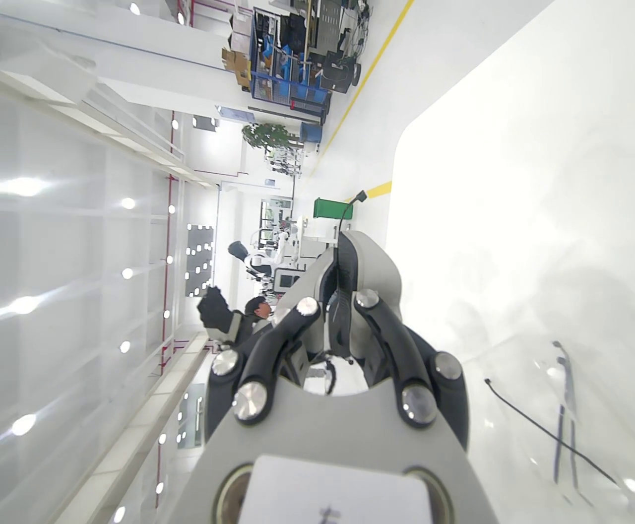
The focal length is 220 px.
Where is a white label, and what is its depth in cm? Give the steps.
Position in the image: (331, 489)
Endpoints: (247, 489), (427, 489)
Apparent size = 427 − 247 = 180 px
Actual size ≈ 3.5 cm
Depth = focal length × actual size / apparent size = 220 × 3.5 / 180 = 4.3 cm
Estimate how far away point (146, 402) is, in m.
5.255
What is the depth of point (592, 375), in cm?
15.2
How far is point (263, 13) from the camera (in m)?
3.766
